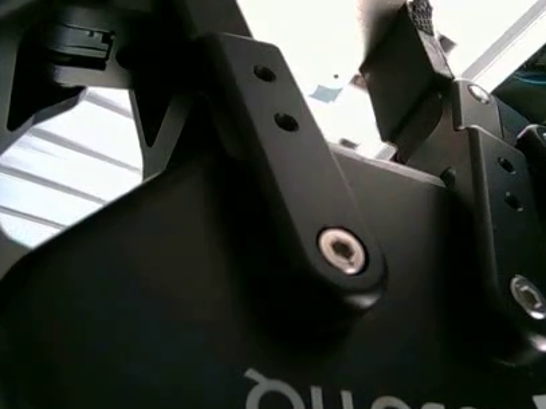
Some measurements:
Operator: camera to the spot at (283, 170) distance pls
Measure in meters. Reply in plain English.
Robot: The spot at (283, 170) lies at roughly 0.076m from the camera.
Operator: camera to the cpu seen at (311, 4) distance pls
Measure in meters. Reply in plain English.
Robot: The cpu seen at (311, 4) lies at roughly 0.148m from the camera.
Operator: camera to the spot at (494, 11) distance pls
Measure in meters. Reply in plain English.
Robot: The spot at (494, 11) lies at roughly 0.227m from the camera.
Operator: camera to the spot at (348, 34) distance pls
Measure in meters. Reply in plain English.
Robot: The spot at (348, 34) lies at roughly 0.155m from the camera.
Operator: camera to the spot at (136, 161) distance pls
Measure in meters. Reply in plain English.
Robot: The spot at (136, 161) lies at roughly 0.316m from the camera.
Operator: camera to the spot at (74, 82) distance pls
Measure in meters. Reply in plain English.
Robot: The spot at (74, 82) lies at roughly 0.113m from the camera.
